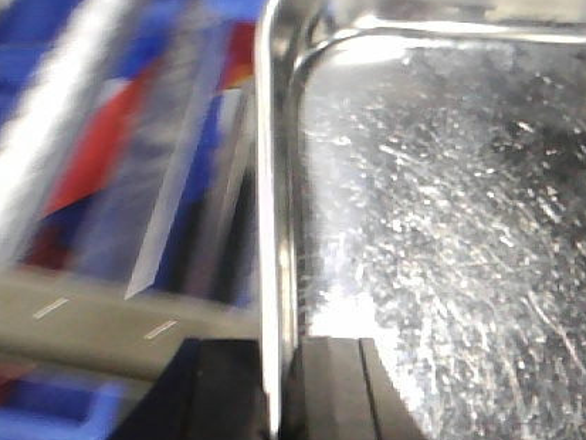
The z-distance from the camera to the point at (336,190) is 0.16 m.
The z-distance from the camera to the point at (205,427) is 0.09 m.
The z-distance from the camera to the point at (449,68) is 0.17 m.
